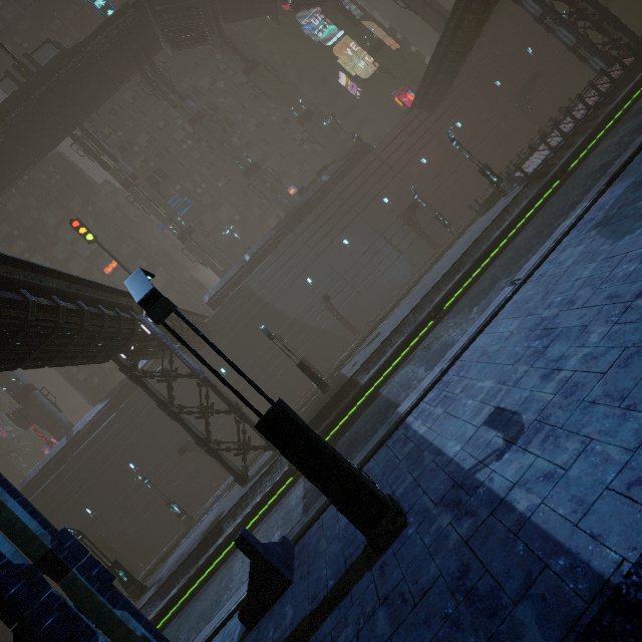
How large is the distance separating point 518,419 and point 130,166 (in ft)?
169

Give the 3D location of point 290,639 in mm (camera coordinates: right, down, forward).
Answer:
(-446, 4639, 4676)

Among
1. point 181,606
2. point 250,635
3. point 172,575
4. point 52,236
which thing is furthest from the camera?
point 52,236

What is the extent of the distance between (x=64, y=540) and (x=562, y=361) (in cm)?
849

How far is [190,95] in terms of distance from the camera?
4528 centimetres

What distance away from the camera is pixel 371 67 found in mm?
45281

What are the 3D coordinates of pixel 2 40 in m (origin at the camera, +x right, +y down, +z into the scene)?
(-42.88, -37.75, 43.22)

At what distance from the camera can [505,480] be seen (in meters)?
3.71

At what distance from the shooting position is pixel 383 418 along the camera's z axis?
11781mm

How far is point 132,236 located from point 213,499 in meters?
37.0

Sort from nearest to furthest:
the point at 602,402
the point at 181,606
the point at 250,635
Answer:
1. the point at 602,402
2. the point at 250,635
3. the point at 181,606

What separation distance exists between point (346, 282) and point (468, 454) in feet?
93.5

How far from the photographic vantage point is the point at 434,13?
3186cm

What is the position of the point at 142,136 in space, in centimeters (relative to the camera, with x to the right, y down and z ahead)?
(-2468, -2552, 4450)

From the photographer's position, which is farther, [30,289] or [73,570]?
[30,289]

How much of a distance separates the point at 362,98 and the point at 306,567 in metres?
55.7

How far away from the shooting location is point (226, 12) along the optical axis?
119 ft

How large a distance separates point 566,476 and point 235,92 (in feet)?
184

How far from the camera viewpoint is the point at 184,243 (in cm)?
3650

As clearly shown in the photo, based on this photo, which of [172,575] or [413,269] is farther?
[413,269]

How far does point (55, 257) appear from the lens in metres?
42.8

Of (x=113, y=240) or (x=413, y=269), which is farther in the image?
(x=113, y=240)

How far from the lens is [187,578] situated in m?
14.3
